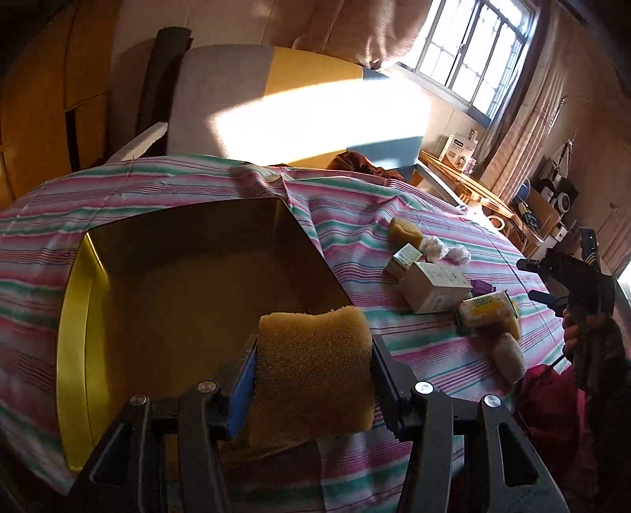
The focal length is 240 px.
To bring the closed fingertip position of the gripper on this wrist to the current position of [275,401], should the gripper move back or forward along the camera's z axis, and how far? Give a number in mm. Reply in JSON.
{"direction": "back", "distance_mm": 39}

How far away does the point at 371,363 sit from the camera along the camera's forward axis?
0.327ft

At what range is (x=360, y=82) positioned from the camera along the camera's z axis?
76.0 cm

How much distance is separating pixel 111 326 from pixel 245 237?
21.2cm

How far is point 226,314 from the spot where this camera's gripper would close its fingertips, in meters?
0.144

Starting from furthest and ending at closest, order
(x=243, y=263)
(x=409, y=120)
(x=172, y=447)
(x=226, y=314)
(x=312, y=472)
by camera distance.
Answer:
(x=409, y=120)
(x=243, y=263)
(x=226, y=314)
(x=312, y=472)
(x=172, y=447)

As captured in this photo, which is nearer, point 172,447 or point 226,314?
point 172,447

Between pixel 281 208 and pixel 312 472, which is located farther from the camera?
pixel 281 208

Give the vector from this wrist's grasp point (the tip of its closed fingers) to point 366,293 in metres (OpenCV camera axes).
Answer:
(0.069, -0.013, 0.178)

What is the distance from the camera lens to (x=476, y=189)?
3.342 feet

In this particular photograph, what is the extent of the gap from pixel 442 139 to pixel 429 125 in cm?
15.1

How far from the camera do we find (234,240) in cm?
31.5

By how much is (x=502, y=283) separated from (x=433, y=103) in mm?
1216

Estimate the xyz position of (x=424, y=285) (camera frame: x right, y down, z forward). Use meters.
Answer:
(0.142, 0.012, 0.287)

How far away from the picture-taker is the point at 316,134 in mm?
872

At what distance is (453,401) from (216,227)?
318mm

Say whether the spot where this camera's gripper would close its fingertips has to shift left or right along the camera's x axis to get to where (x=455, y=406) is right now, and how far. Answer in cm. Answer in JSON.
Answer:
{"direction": "right", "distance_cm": 4.9}

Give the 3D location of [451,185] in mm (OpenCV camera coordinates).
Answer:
(695, -459, 1016)

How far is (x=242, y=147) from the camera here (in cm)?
85.2

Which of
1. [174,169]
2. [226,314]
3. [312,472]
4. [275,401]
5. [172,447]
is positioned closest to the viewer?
[275,401]

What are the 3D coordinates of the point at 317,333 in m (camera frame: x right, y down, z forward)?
(0.002, 0.026, 0.109)

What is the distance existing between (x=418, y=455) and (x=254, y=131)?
1.024m

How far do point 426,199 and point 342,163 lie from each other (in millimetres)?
282

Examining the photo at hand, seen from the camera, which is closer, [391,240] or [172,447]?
[172,447]

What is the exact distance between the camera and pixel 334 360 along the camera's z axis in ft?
0.329

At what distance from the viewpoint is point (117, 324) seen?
19.1 centimetres

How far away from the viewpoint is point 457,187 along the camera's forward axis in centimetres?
97.2
